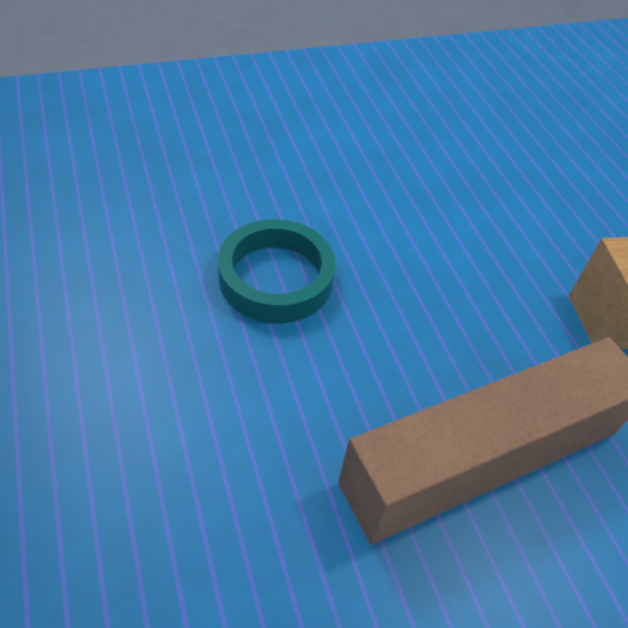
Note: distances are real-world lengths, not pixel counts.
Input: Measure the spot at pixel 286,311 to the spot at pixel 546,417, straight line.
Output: About 21.5 centimetres.
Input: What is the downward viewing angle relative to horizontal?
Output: About 51°.
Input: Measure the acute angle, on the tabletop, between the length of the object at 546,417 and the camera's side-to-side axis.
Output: About 25°.
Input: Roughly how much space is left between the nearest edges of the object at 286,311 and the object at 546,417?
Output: About 14.3 centimetres.
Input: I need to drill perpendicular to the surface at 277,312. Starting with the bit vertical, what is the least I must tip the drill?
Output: About 90°.
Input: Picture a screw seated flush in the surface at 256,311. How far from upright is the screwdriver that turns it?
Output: About 90°.
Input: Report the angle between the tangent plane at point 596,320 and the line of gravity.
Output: About 0°.
